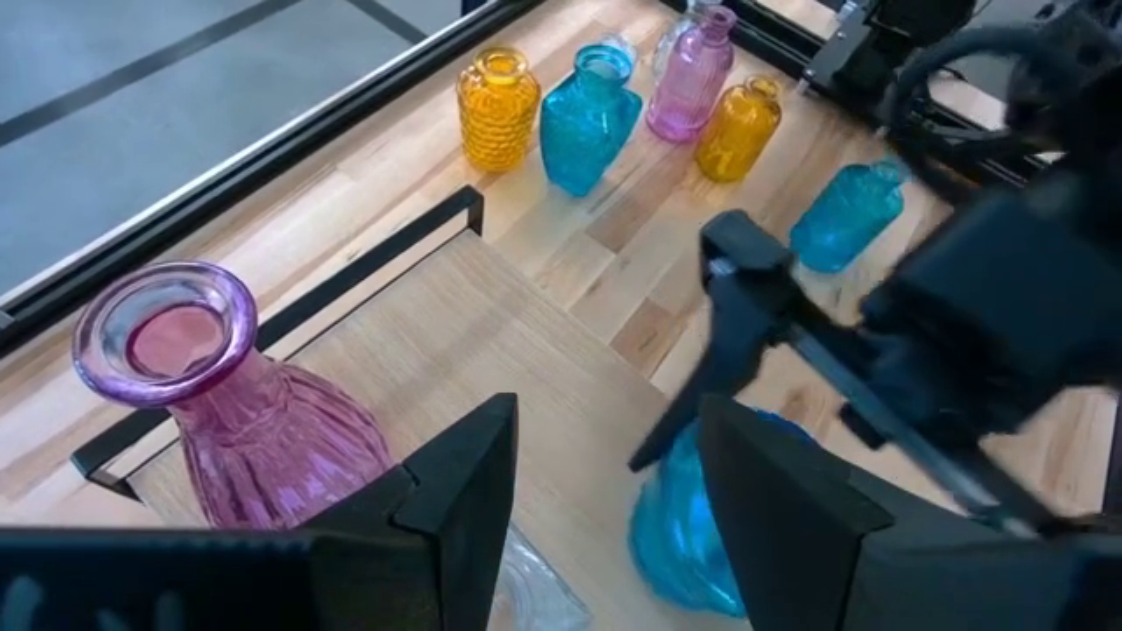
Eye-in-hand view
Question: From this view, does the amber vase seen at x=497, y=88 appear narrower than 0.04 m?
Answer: no

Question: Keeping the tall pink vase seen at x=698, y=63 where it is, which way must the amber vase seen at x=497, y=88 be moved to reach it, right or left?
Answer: right

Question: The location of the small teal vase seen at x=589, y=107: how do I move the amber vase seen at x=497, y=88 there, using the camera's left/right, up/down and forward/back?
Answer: 0.076 m right, 0.020 m down, 0.011 m back

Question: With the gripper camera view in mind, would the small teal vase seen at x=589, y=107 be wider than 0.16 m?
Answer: no

